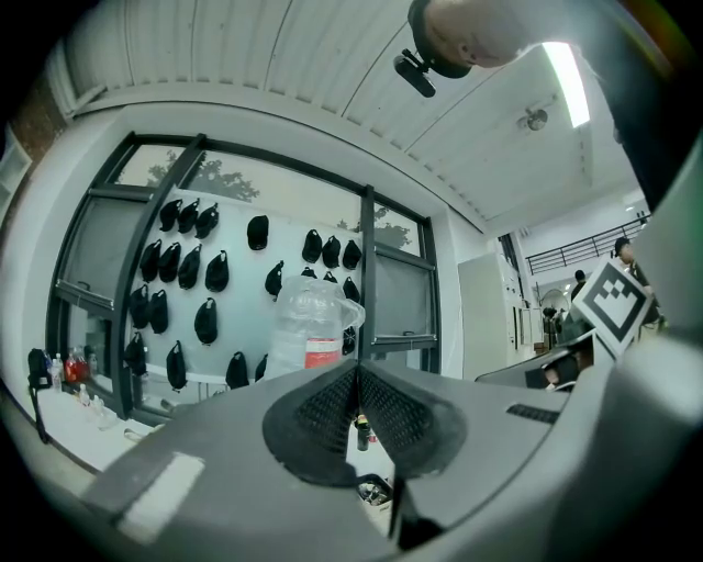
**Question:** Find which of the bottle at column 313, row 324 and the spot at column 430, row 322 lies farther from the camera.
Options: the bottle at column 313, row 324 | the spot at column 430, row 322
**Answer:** the spot at column 430, row 322

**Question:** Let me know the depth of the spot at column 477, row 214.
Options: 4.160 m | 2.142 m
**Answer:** 2.142 m

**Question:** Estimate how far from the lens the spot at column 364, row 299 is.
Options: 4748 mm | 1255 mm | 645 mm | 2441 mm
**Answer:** 1255 mm

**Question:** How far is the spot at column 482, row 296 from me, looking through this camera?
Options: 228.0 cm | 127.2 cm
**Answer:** 127.2 cm

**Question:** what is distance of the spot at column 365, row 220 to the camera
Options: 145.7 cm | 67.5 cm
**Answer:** 145.7 cm

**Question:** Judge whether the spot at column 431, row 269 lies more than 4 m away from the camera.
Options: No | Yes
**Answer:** No

